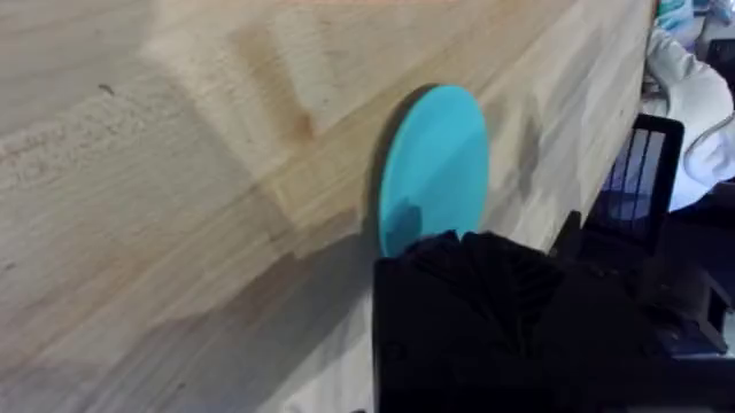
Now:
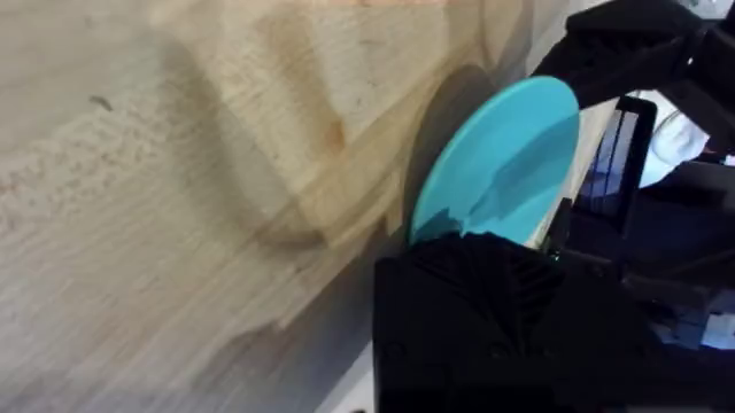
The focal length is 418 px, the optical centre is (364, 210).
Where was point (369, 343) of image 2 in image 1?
[347, 319]
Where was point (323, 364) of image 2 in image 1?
[300, 329]
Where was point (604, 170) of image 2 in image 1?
[633, 191]
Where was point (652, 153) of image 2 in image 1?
[683, 172]
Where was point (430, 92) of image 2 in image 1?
[398, 97]
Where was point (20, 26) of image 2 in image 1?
[53, 35]
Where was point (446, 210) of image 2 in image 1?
[406, 197]
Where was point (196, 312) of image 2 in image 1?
[181, 259]
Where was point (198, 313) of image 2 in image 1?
[182, 260]
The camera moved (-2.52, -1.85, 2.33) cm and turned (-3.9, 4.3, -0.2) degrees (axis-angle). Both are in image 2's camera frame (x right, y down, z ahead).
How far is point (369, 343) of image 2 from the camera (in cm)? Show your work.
Match in image 1: (347, 319)
Lens distortion: small
Without the rotation = (347, 319) rotated by (3.9, -4.3, 0.2) degrees = (316, 290)
Disparity in x = 316 - 369 = -53 px
Pixels from centre = 316 - 364 = -48 px
Depth = (focal length · move right - pixels from centre · move ahead) / disparity = (418 · (-2.52) - (-48) · 2.33) / (-53) = (-1053.36 - (-111.84)) / (-53) = -941.52 / (-53) = 17.8 cm
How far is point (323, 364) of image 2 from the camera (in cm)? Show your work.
Match in image 1: (300, 329)
Lens distortion: small
Without the rotation = (300, 329) rotated by (3.9, -4.3, 0.2) degrees = (268, 300)
Disparity in y = 300 - 364 = -64 px
Pixels from centre = 300 - 210 = 90 px
Depth = (focal length · move down - pixels from centre · move ahead) / disparity = (418 · (-1.85) - 90 · 2.33) / (-64) = (-773.3 - 209.7) / (-64) = -983 / (-64) = 15.4 cm
